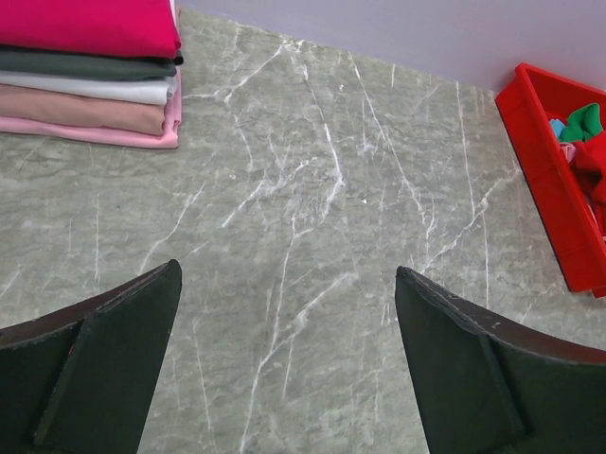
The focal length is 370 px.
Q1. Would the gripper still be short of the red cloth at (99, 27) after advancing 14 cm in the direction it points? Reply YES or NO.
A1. YES.

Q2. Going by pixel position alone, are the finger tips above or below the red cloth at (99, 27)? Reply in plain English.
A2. In the image, the finger tips are below the red cloth at (99, 27).

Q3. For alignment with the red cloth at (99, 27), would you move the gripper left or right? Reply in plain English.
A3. Left!

